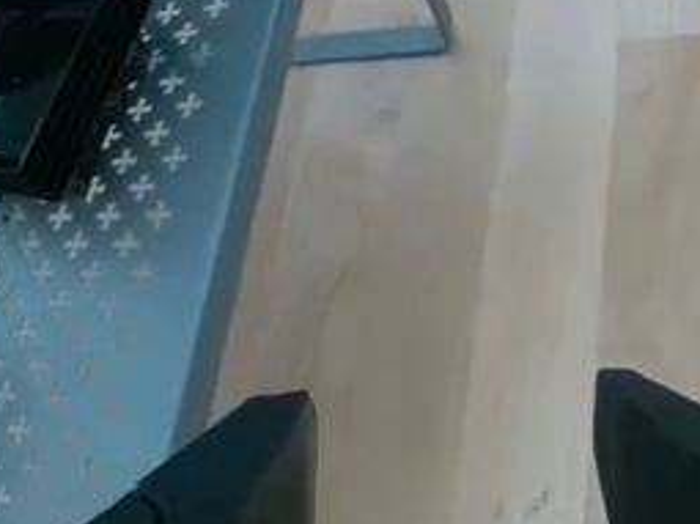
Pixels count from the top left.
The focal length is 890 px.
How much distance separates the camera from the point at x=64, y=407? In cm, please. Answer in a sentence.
The distance between the lens and the point at x=64, y=407 is 21 cm.
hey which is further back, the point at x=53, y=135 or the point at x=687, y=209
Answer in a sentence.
Given the point at x=53, y=135 and the point at x=687, y=209, the farther one from the lens is the point at x=687, y=209.
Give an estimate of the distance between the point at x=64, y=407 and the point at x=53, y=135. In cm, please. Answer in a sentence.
A straight line from the point at x=64, y=407 to the point at x=53, y=135 would be 6 cm long.
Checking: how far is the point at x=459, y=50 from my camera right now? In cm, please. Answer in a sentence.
In this image, the depth of the point at x=459, y=50 is roughly 40 cm.
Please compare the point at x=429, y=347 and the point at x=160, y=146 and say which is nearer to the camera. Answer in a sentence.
In the depth comparison of the point at x=429, y=347 and the point at x=160, y=146, the closer one is the point at x=160, y=146.
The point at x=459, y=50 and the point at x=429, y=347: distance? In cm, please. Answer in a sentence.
As the crow flies, the point at x=459, y=50 to the point at x=429, y=347 is 14 cm.
